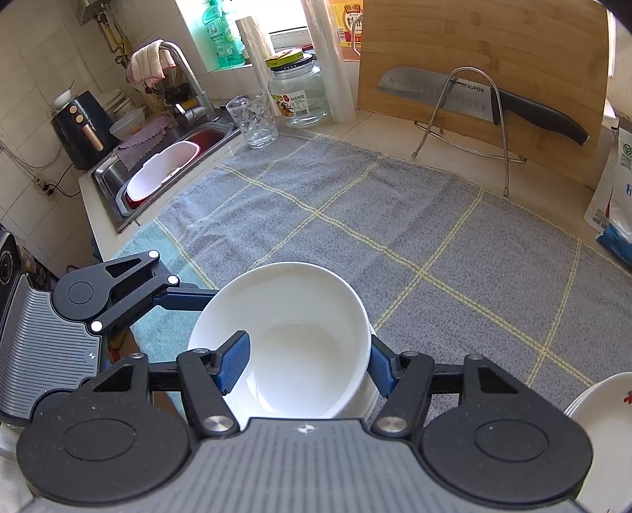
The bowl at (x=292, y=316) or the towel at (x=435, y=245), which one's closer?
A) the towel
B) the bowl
B
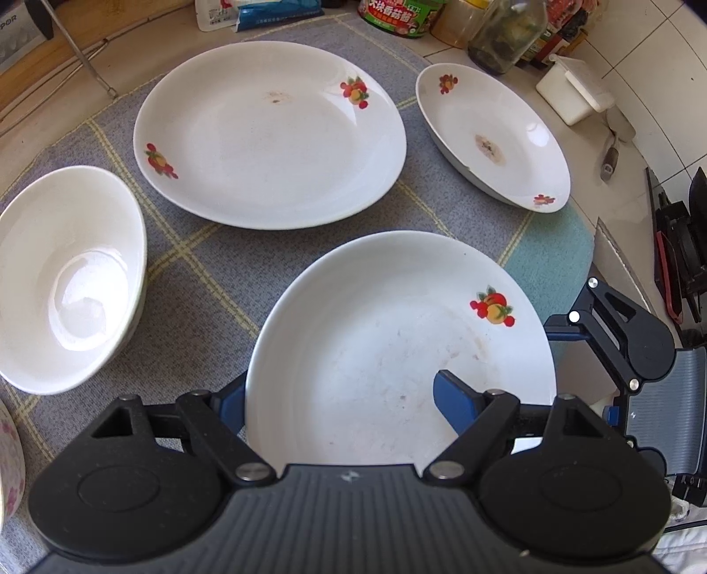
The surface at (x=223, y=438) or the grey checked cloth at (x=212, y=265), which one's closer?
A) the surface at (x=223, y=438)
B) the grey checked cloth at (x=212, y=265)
A
